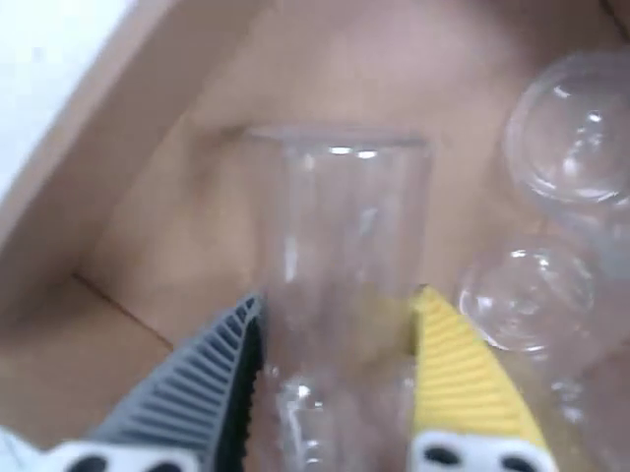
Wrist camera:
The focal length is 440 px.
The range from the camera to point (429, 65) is 0.125 metres.
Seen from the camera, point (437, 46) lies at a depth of 0.124 metres.
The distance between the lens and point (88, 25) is 0.119 metres.
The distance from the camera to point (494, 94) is 0.126 metres.
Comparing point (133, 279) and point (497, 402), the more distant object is point (133, 279).
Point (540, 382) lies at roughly 0.145 metres from the camera.
